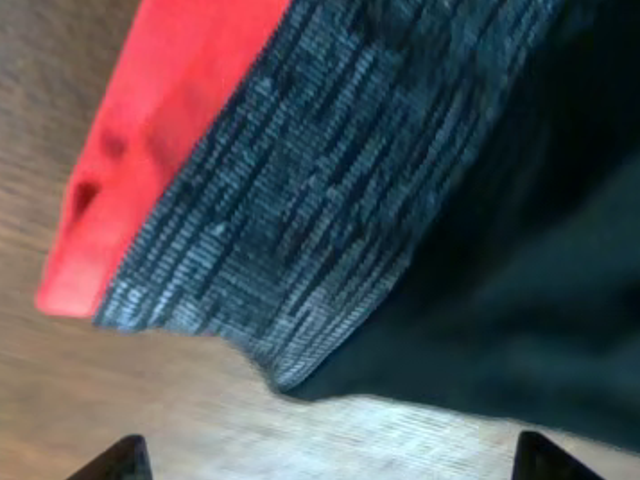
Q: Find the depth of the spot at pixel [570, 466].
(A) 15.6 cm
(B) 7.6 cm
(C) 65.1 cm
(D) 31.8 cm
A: (B)
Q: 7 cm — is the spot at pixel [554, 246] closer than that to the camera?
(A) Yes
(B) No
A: (B)
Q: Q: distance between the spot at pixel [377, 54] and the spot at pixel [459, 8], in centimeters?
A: 1.6 cm
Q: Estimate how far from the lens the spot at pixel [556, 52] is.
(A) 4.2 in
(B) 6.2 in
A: (A)
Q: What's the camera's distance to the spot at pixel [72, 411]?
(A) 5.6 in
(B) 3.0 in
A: (A)
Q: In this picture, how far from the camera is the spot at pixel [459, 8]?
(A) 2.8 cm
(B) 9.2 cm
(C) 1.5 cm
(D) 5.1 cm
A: (B)
